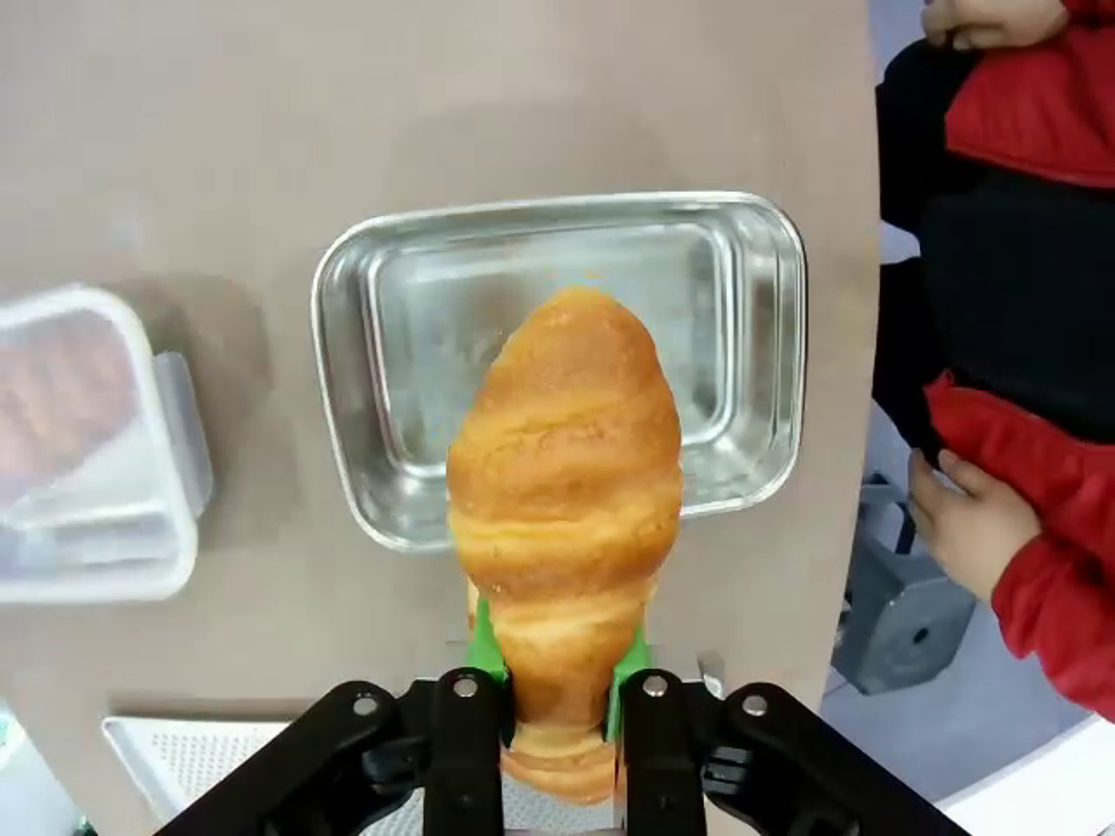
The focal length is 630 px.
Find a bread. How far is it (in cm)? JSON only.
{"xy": [567, 448], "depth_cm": 10.8}
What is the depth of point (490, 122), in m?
0.25
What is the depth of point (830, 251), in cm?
28.3
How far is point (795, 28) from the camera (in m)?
0.24
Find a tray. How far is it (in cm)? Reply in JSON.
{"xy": [420, 296], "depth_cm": 26.5}
